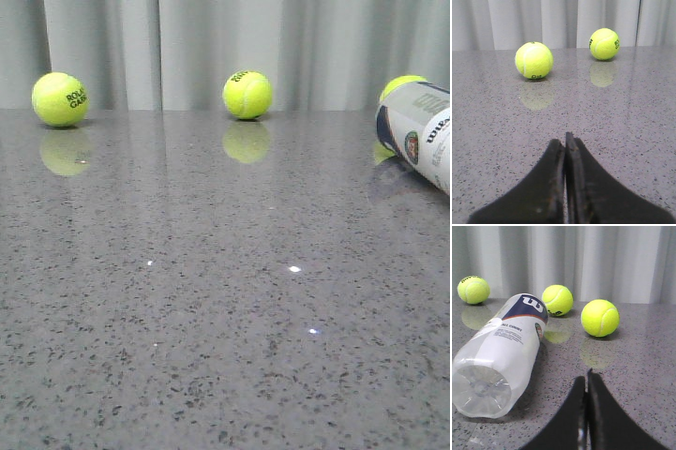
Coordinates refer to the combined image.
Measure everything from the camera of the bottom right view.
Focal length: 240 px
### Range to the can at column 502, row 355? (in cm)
22.7 centimetres

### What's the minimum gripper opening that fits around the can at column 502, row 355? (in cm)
7.4 centimetres

